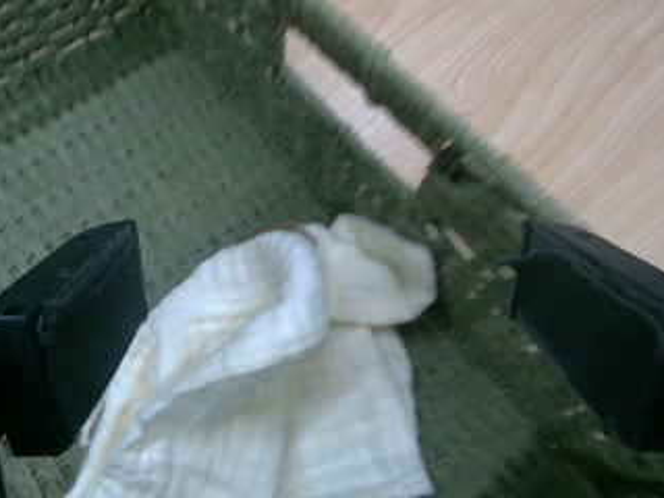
**What depth does the camera see the cloth seen at <272, 382> at?**
The cloth seen at <272, 382> has a depth from the camera of 0.179 m.

**How far back from the lens is the spot at pixel <449, 247>?**
In camera coordinates, the spot at pixel <449, 247> has a depth of 0.172 m.

**Need depth of the spot at pixel <212, 370> from the camera.**
Measured from the camera, the spot at pixel <212, 370> is 0.153 m away.

